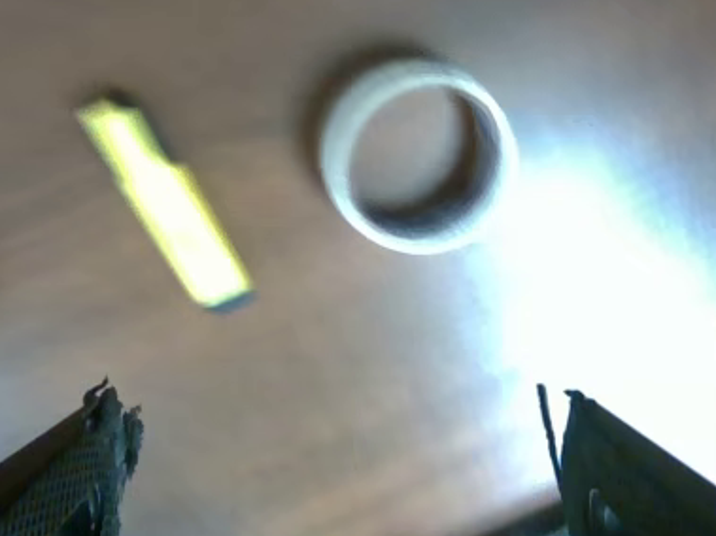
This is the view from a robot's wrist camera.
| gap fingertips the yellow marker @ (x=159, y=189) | 22.0 centimetres. |
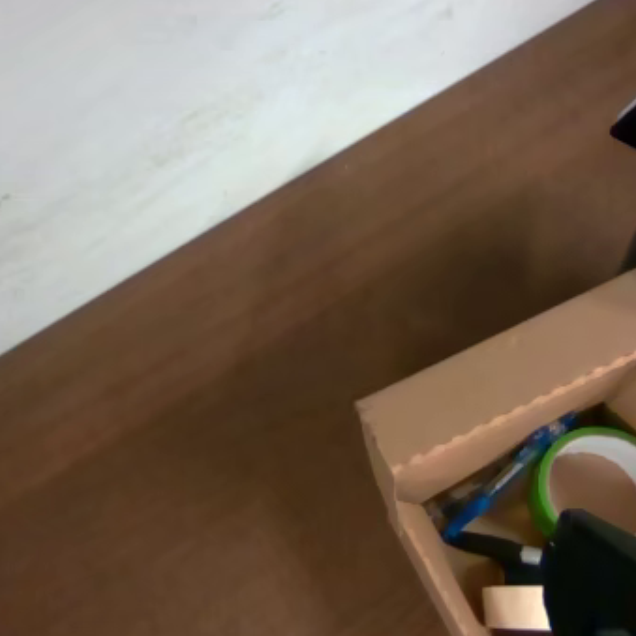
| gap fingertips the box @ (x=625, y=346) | 30.5 centimetres. |
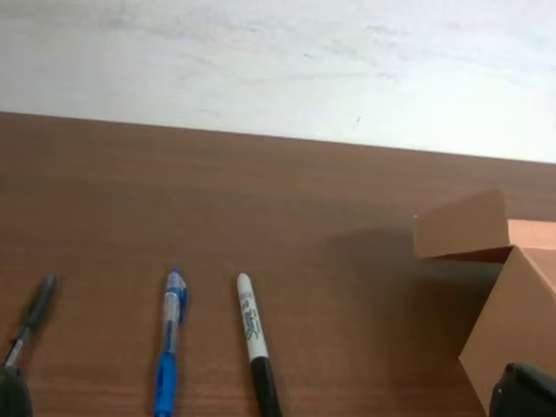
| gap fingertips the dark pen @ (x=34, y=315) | 27.9 centimetres. |
